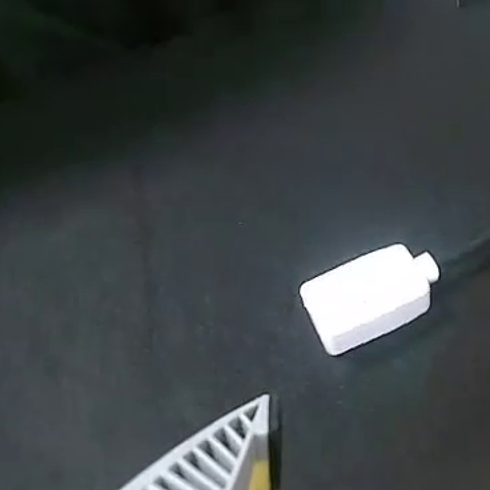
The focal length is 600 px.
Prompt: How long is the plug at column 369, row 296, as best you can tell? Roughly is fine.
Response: 56 mm

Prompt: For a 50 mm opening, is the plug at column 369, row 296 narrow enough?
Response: yes

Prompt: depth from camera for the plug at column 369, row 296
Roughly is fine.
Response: 244 mm

